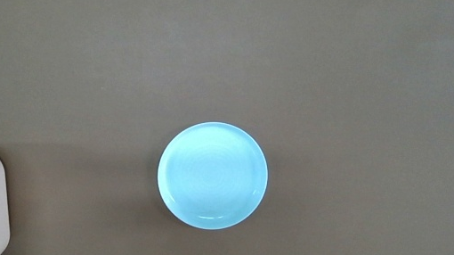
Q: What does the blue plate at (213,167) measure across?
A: 18.3 cm
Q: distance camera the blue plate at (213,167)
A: 59.2 cm
